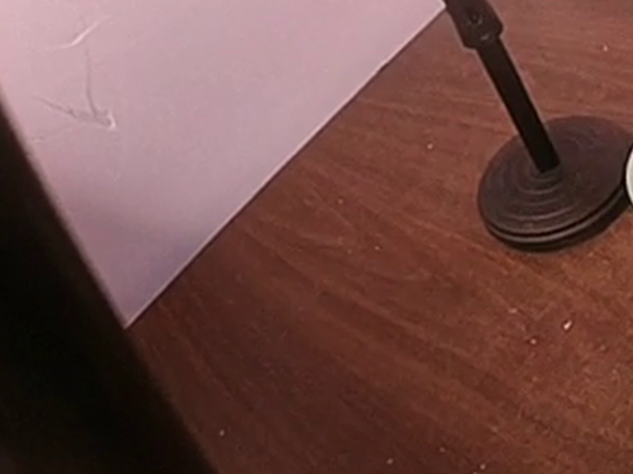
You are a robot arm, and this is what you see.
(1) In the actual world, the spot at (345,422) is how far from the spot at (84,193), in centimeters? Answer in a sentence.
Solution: That's roughly 36.1 cm.
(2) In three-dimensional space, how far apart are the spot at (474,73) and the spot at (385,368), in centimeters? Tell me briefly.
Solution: Best guess: 29.6 cm.
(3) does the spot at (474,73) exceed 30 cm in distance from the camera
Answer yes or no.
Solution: yes
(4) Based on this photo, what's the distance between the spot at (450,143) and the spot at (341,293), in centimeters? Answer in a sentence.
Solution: They're about 15.2 cm apart.
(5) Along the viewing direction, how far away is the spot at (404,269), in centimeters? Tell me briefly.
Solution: Around 51.0 cm.
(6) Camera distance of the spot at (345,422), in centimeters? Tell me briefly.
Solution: Looks like 44.7 cm.
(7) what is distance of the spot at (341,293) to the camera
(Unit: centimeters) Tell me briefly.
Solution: Somewhere near 53.0 cm.
